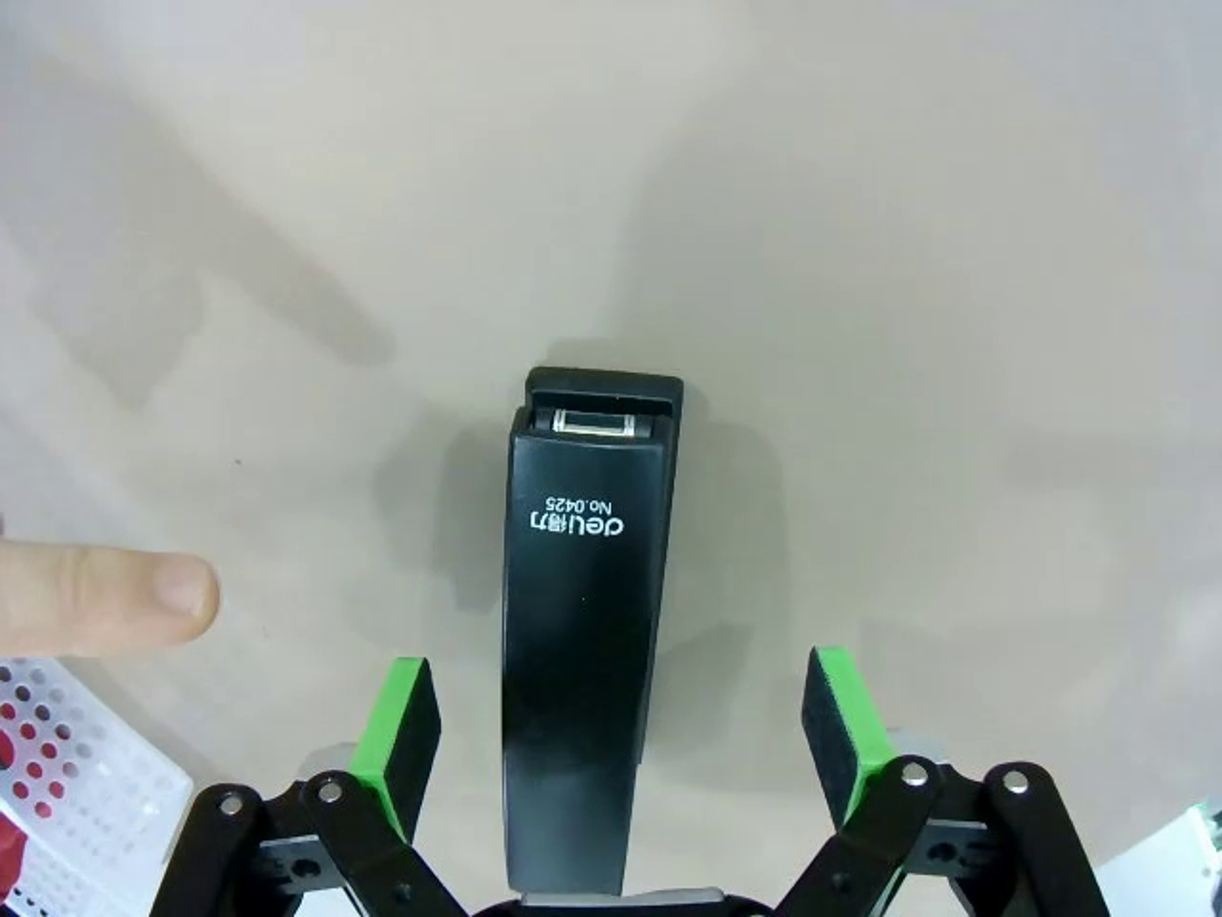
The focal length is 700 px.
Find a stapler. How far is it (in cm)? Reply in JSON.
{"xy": [589, 537], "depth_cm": 12.1}
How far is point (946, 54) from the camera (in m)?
0.106
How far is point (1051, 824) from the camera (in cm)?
7.7
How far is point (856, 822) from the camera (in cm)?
8.5
